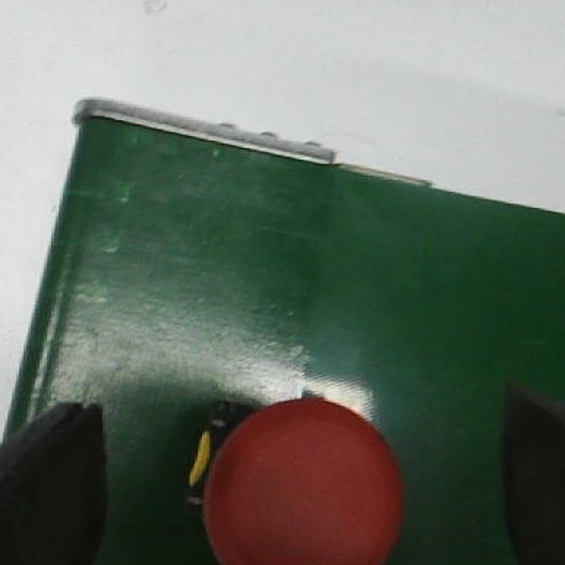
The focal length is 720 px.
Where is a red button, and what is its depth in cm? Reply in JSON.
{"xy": [303, 495], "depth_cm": 14.7}
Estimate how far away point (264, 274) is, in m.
0.214
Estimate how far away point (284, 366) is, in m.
0.212
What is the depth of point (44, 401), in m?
0.200
